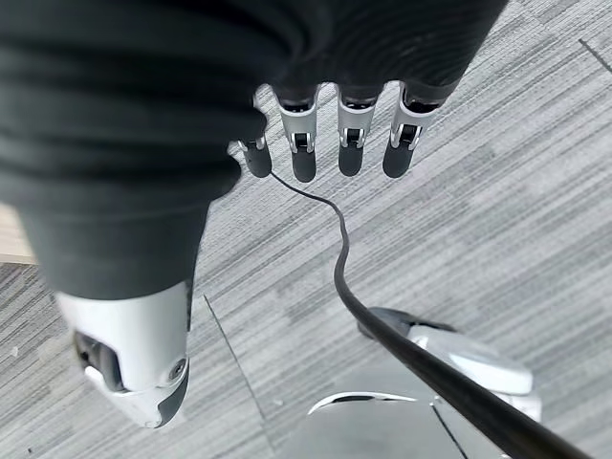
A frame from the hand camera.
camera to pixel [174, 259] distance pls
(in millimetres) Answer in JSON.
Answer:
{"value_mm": 68}
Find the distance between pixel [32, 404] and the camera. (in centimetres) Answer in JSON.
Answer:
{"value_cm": 81.5}
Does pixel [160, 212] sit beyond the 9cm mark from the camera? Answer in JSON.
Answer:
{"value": false}
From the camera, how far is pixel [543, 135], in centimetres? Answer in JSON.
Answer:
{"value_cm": 53.5}
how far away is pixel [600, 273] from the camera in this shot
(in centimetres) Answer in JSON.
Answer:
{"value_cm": 48.9}
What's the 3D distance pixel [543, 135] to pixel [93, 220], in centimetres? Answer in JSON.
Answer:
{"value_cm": 70.8}
